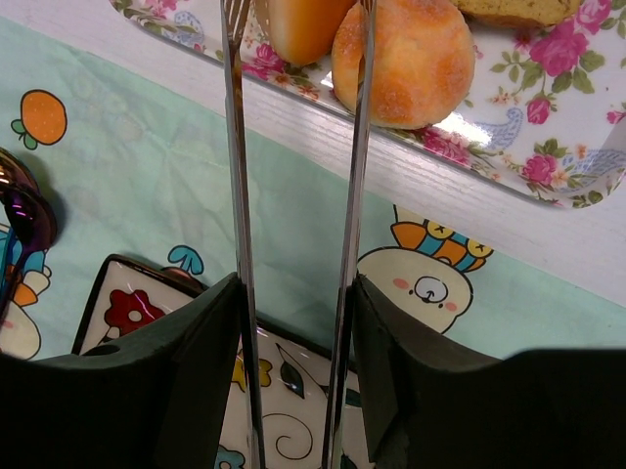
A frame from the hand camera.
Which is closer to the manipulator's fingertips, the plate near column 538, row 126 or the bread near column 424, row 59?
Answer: The bread.
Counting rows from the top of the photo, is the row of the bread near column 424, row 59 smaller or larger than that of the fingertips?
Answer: Smaller.
